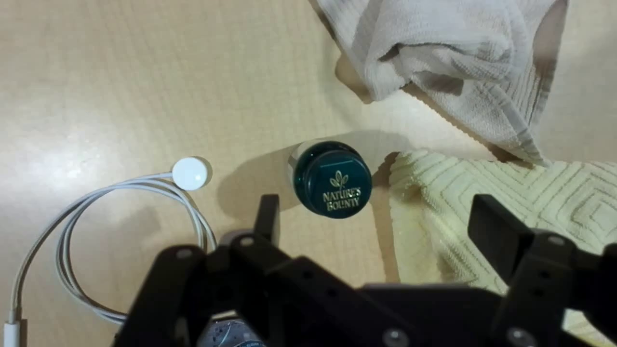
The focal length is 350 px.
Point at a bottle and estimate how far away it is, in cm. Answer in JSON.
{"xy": [328, 169], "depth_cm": 20.1}
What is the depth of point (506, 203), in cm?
29.4
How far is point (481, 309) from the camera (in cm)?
8.9
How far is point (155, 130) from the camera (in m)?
0.291
